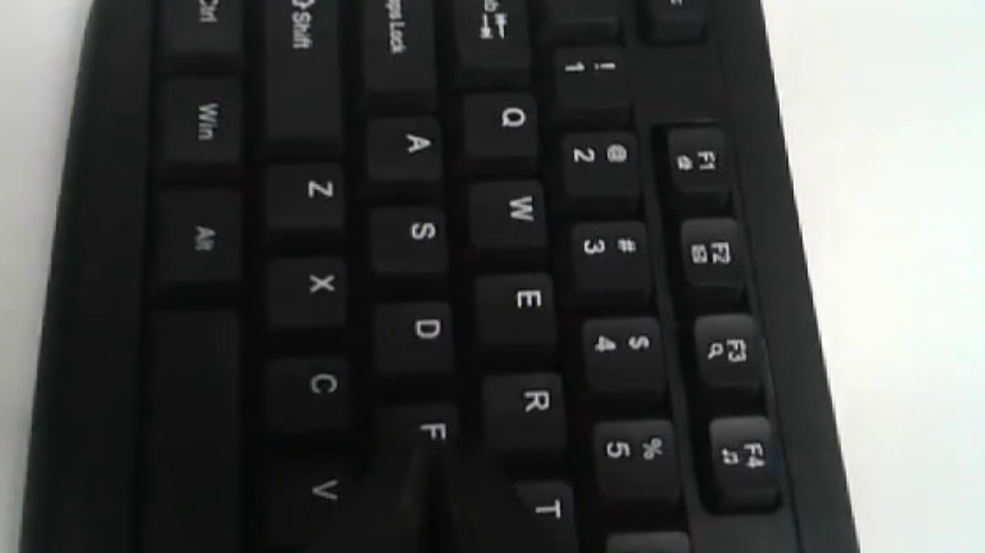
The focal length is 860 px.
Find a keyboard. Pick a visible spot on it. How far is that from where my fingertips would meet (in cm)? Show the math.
Where the fingertips would meet: at (433, 543), depth ≈ 12.0 cm
Keyboard: at (464, 199), depth ≈ 16.6 cm
Ahead = object depth - fingertip depth = 16.6 - 12.0 = 4.6 cm
Right of the fingertips ≈ 0.7 cm
Down from the fingertips ≈ -5.3 cm
Straight-line distance = √(ahead² + right² + down²) = √(4.6² + 0.7² + (-5.3)²) = 7.1 cm
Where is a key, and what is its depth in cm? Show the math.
Position in the image: (304, 123)
Opposite edges: (265, 66), (339, 64)
Size in pixels = √((339 - 265)² + (66 - 64)²) = 74 px
True size ≈ 1.4 cm
Depth = focal length × true size / size in pixels = 860 × 1.4 / 74 = 16.3 cm
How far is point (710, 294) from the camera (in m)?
0.162
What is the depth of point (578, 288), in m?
0.160
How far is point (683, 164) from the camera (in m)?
0.168
